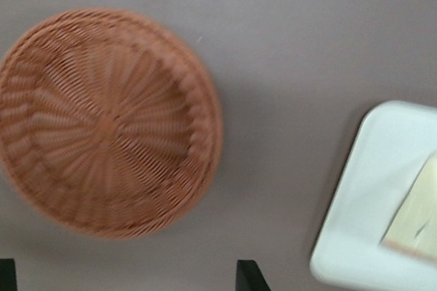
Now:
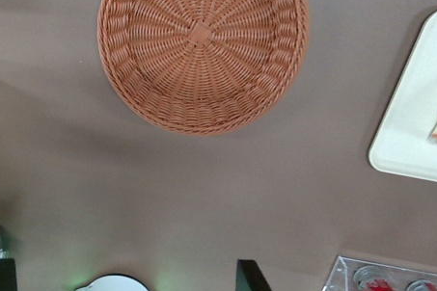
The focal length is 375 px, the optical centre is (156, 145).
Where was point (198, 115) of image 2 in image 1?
[108, 214]
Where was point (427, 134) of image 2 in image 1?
[378, 240]
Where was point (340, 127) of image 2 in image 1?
[276, 229]
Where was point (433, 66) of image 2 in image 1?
[378, 166]
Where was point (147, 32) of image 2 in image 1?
[50, 121]
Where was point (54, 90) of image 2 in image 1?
out of view
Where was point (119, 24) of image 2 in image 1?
[16, 114]
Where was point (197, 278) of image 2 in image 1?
out of view
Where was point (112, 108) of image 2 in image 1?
[21, 198]
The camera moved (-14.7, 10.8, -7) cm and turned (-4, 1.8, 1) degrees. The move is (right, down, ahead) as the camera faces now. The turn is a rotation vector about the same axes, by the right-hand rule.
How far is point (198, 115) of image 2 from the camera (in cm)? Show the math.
Same point in image 1: (108, 214)
Lens distortion: small
Without the rotation = (108, 214) rotated by (4, -1.8, -1) degrees = (98, 188)
Disparity in x = 98 - 198 = -100 px
Pixels from centre = 98 - 156 = -58 px
Depth = (focal length · move right - pixels from centre · move ahead) / disparity = (375 · (-14.7) - (-58) · (-7)) / (-100) = (-5512.5 - 406) / (-100) = -5918.5 / (-100) = 59.2 cm
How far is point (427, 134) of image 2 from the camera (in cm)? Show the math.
Same point in image 1: (378, 240)
Lens distortion: small
Without the rotation = (378, 240) rotated by (4, -1.8, -1) degrees = (361, 208)
Disparity in y = 208 - 134 = 74 px
Pixels from centre = 208 - 145 = 63 px
Depth = (focal length · move down - pixels from centre · move ahead) / disparity = (375 · 10.8 - 63 · (-7)) / 74 = (4050 - (-441)) / 74 = 4491 / 74 = 60.7 cm
